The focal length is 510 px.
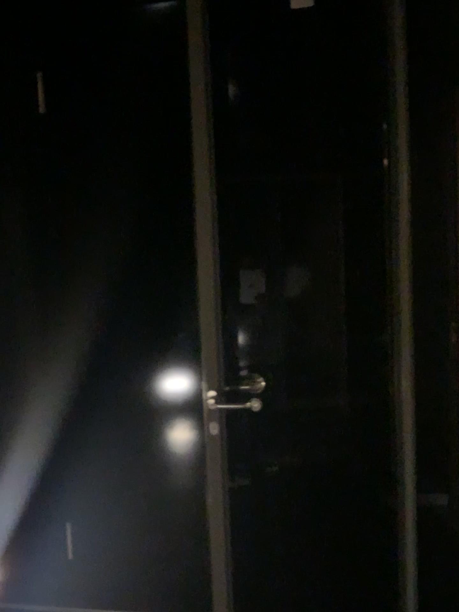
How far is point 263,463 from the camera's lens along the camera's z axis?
2.03 metres

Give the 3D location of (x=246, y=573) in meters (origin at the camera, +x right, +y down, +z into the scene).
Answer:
(0.07, 1.10, 2.07)

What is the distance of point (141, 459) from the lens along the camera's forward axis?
2119mm

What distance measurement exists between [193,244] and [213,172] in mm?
299

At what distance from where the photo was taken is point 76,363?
2.13 metres

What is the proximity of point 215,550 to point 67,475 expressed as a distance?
2.27 feet

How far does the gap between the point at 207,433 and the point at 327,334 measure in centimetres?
58

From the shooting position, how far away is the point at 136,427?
6.93 ft

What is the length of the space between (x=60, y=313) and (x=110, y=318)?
0.72ft

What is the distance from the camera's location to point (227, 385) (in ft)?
6.35

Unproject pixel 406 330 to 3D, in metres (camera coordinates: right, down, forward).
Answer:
(0.65, 0.11, 1.88)

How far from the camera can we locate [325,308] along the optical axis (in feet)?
6.44

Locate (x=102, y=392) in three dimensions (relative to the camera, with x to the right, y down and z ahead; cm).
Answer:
(-52, 38, 212)

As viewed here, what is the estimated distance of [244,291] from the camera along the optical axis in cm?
191

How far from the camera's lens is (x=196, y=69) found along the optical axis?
5.76 ft

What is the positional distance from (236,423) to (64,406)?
0.73 metres

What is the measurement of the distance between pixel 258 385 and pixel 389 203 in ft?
2.65

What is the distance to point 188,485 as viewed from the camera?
209cm
